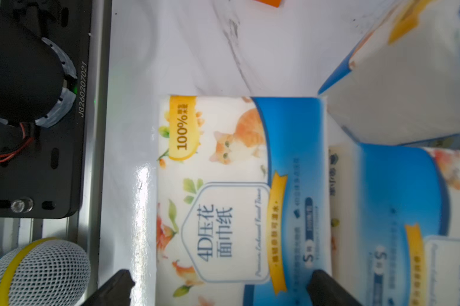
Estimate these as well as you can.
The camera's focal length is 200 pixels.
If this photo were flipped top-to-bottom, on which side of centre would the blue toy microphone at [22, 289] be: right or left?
left

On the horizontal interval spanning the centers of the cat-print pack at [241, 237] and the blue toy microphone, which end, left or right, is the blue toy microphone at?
left

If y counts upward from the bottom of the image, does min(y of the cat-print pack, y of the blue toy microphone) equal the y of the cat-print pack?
no

